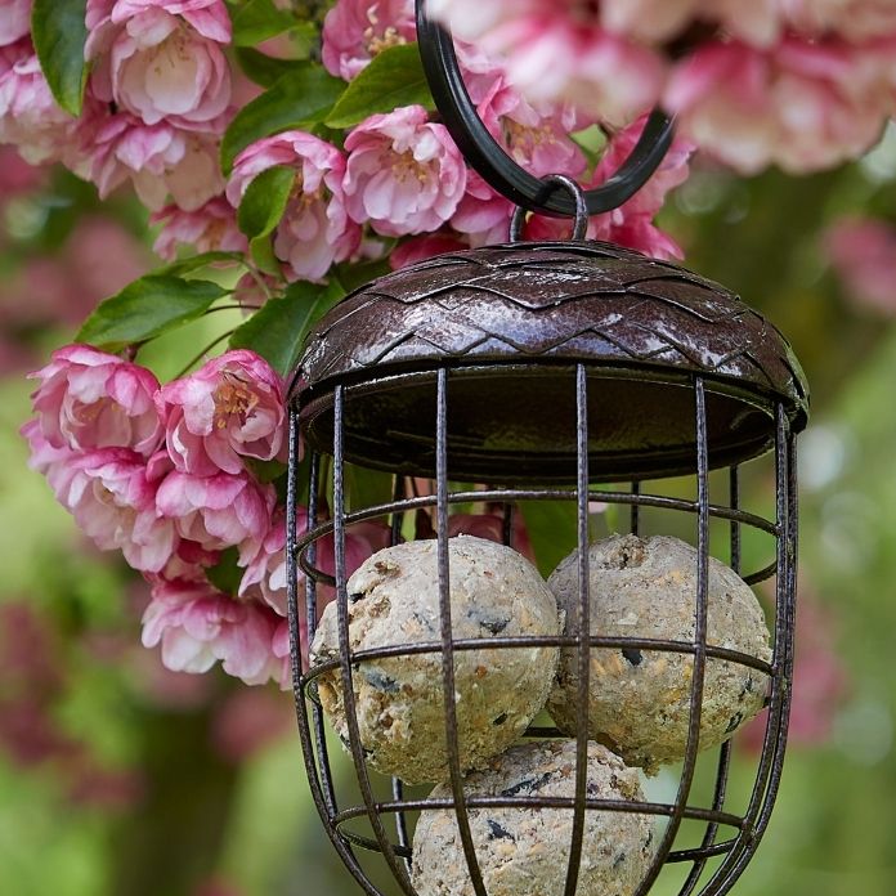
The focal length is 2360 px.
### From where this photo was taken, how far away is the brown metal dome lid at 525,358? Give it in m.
0.588 m

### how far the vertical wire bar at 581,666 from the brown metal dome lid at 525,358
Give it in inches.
3.1 in

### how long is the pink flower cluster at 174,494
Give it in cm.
10.7 cm

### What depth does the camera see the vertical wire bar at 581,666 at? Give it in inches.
23.0 in

